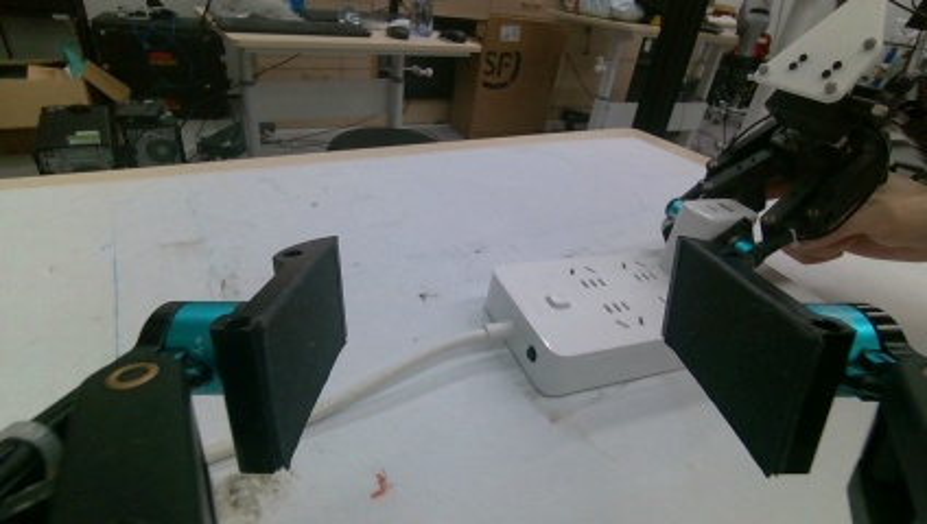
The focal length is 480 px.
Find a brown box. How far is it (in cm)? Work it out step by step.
Location: (506, 79)
Opposite edges: (458, 72), (551, 85)
Size in the image = √((551 - 458)² + (85 - 72)²) = 94 px
Real size ≈ 56.5 cm
Distance = focal length × real size / size in the image = 480 × 56.5 / 94 = 288.5 cm
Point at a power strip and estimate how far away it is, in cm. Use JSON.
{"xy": [584, 304], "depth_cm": 28.1}
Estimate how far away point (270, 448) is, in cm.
7.2
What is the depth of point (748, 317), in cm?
8.1
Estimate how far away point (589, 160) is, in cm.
60.3
